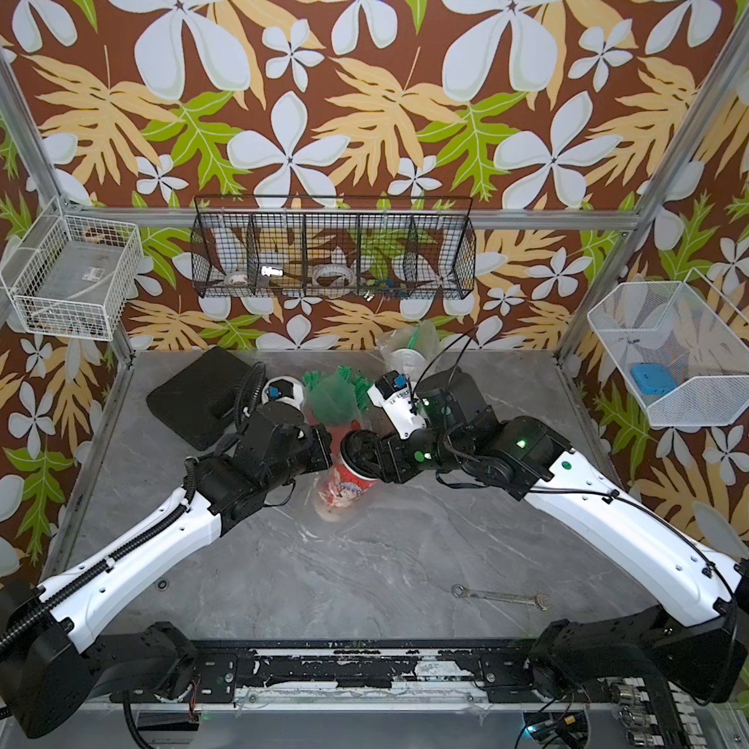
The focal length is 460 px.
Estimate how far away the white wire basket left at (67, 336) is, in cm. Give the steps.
Physical size ≈ 14.7 cm
Opposite edges: (24, 332), (110, 341)
Size in the image = √((110 - 24)² + (341 - 332)²) = 86 px
Distance = focal length × physical size / size in the image = 460 × 14.7 / 86 = 78.6 cm
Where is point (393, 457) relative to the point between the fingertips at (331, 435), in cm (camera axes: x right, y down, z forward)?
7.9, 1.6, -16.0
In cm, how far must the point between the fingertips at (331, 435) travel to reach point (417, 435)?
19.3
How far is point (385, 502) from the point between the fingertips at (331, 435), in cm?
26.9
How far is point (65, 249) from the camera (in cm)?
92.1
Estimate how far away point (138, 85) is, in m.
0.776
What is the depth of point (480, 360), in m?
1.233
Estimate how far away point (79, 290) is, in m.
0.833
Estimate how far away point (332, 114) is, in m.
0.803
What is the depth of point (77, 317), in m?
0.786
